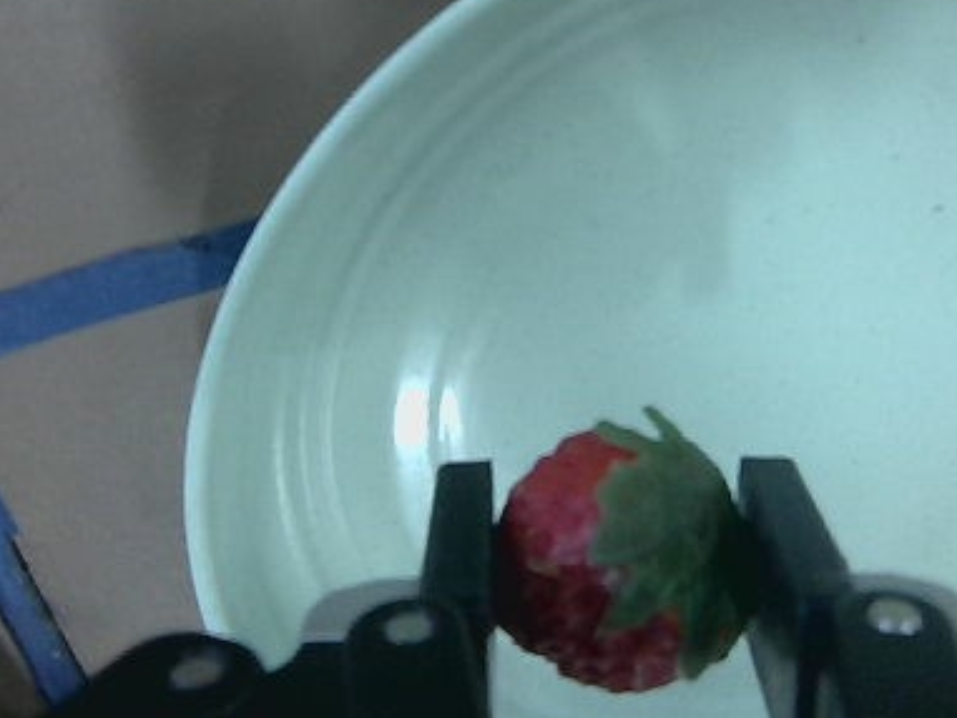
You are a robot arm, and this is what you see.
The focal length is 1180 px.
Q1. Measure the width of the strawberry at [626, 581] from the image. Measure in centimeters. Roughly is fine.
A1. Roughly 3 cm

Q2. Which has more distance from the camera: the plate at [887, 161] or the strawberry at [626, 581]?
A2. The plate

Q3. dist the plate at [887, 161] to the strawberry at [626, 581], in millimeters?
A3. Roughly 88 mm

